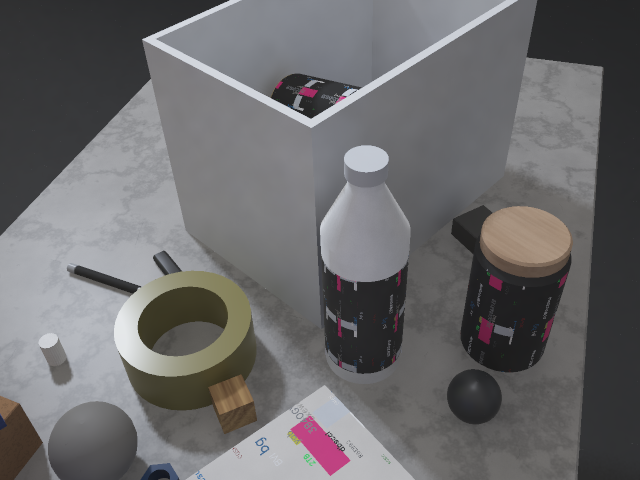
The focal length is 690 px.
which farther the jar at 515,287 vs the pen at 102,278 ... pen
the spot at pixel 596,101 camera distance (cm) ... 88.5
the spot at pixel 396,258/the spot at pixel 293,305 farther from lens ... spot at pixel 293,305
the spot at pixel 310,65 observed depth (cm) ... 74.3
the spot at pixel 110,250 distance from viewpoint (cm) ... 71.4
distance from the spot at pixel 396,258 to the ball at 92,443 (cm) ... 25.2
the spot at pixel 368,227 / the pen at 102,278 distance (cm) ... 32.0
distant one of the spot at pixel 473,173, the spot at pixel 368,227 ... spot at pixel 473,173
